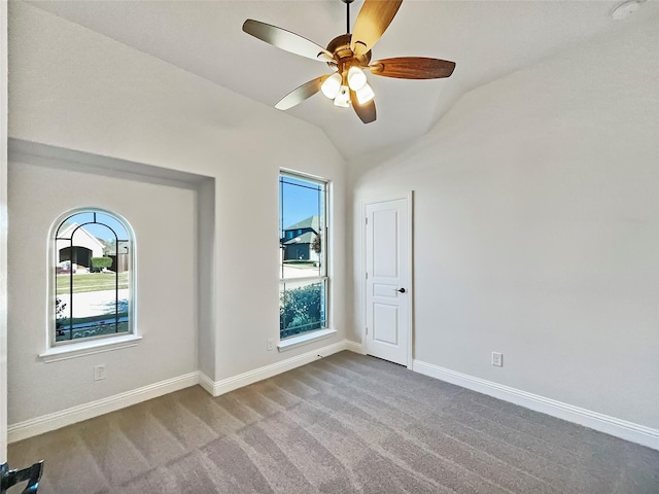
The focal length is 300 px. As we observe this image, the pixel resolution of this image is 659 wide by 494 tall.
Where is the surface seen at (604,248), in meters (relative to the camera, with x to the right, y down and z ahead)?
(2.21, 0.01, 2.43)

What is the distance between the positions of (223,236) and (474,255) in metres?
2.60

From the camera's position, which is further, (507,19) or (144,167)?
(144,167)

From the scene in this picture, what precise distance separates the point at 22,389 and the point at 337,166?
12.7 feet

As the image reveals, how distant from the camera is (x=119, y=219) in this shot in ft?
9.43

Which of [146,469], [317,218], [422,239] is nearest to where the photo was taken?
[146,469]

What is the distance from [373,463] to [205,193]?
284 cm

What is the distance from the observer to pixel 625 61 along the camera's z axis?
7.66 ft

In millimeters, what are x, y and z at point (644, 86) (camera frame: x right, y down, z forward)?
(2358, -1200, 2268)

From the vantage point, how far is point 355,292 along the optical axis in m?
4.30

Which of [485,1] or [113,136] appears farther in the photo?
[113,136]

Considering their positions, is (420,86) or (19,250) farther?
(420,86)

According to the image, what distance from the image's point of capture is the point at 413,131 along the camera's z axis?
11.6 feet

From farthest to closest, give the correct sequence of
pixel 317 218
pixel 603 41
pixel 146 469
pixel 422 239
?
1. pixel 317 218
2. pixel 422 239
3. pixel 603 41
4. pixel 146 469

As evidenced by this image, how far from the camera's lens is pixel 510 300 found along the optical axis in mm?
2902

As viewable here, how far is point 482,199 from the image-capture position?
3.09 m

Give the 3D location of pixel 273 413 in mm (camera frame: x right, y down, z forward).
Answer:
(-499, 1477, 2688)

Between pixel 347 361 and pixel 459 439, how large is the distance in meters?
1.75

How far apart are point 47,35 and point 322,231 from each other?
3139 millimetres

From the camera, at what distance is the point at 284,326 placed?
3811 millimetres

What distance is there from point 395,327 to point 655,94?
3.09m

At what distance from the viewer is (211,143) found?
302cm

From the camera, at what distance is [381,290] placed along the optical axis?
3.99m
